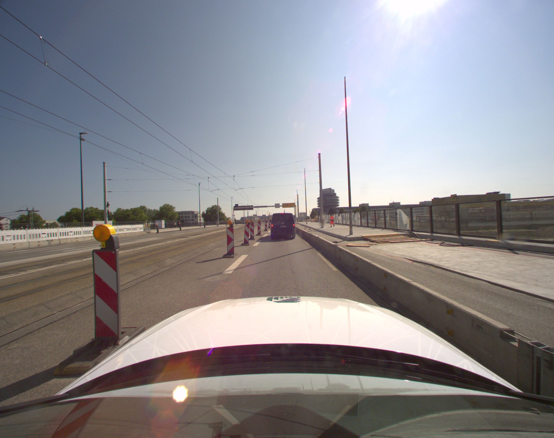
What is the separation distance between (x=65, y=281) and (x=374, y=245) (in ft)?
40.5

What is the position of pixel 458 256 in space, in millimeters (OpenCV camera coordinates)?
(6649, 1449, 7763)

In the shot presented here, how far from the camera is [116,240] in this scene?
20514 mm

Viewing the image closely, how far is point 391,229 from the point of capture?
18.0 meters

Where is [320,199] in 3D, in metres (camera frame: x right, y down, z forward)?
(5.21, -2.42, 27.07)

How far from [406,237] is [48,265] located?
1688 cm

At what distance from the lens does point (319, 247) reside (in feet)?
34.0

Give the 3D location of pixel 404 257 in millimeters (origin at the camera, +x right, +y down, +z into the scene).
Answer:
(4879, 1535, 8210)

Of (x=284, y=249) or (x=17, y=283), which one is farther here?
(x=284, y=249)

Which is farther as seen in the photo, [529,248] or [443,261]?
[529,248]

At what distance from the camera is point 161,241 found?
15.0m

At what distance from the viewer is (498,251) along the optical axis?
8248 mm

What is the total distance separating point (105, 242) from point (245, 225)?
1615 cm

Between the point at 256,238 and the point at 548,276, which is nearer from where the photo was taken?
the point at 548,276

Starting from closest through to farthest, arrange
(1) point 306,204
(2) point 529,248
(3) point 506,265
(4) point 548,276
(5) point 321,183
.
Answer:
(4) point 548,276 < (3) point 506,265 < (2) point 529,248 < (5) point 321,183 < (1) point 306,204

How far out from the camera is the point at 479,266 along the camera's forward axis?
643 cm

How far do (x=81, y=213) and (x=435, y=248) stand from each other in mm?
33672

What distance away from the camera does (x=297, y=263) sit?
6.98m

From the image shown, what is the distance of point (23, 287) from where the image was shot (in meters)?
4.48

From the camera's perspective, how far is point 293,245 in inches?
464

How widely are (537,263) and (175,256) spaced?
12.1 m

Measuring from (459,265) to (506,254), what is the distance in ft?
9.48

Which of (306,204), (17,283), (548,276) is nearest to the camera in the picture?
(17,283)
